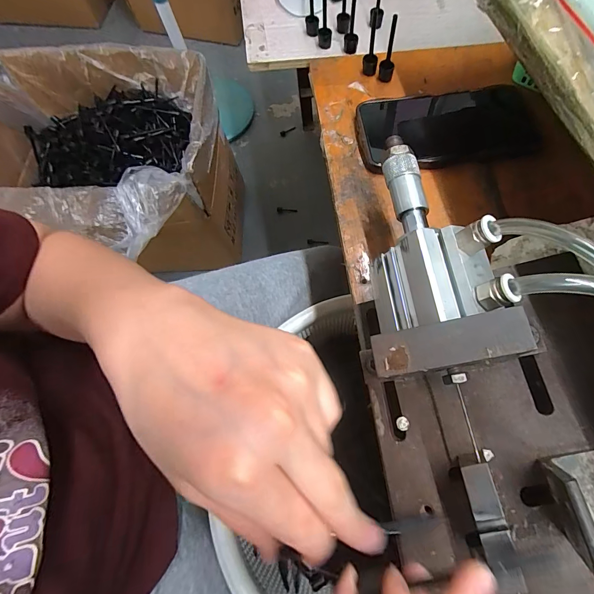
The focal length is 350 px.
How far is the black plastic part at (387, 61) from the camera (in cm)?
33.3
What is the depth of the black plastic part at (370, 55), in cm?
33.7
